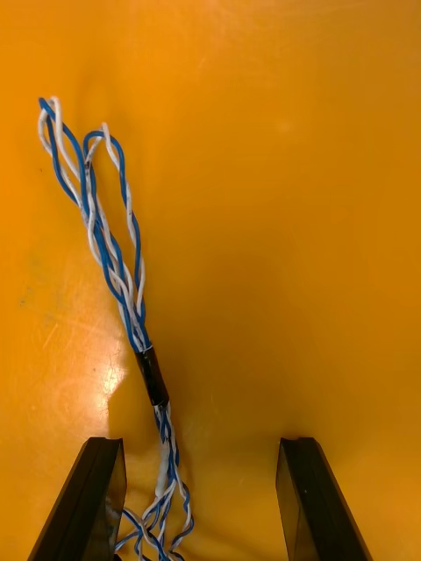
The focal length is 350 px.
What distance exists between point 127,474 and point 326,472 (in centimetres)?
6.3

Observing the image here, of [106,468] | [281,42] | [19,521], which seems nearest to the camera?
[281,42]

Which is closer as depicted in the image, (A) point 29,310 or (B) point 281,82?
(B) point 281,82

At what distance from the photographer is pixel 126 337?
0.323 ft

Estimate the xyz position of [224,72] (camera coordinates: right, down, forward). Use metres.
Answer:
(0.005, -0.046, 0.076)

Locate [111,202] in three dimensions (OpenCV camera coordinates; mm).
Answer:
(-23, -20, 88)

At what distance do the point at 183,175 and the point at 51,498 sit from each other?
0.120 meters

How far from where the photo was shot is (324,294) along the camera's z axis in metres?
0.087

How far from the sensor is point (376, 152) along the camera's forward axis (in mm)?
76

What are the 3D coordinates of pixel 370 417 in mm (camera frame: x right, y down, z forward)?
(47, 38, 96)

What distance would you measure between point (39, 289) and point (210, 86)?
7.0 centimetres

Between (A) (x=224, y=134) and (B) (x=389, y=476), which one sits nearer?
(A) (x=224, y=134)

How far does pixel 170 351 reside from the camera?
0.323 feet

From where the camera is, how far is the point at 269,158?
0.080m

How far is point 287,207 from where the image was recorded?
0.271 ft

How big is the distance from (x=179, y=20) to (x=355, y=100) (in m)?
0.042

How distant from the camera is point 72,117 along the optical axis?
0.083 m

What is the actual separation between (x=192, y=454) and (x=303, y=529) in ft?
0.129

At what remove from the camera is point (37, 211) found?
91mm

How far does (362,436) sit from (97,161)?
0.341ft

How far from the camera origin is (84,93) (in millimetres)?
81

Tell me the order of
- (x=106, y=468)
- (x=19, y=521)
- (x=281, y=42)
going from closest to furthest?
(x=281, y=42), (x=106, y=468), (x=19, y=521)

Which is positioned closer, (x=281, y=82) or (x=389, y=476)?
(x=281, y=82)
